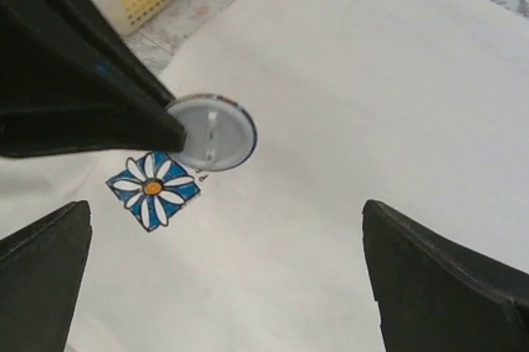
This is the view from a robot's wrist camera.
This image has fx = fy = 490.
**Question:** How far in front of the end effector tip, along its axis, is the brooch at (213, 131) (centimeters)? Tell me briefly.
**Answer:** 5.7 cm forward.

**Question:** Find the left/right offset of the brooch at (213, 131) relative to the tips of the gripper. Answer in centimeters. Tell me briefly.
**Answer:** Should be 0.6 cm to the left.

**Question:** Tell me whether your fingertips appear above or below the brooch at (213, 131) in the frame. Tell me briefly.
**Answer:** In the frame, the fingertips are below the brooch at (213, 131).

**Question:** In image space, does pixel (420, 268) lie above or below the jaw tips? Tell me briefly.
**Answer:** Pixel (420, 268) appears below the jaw tips in the shot.

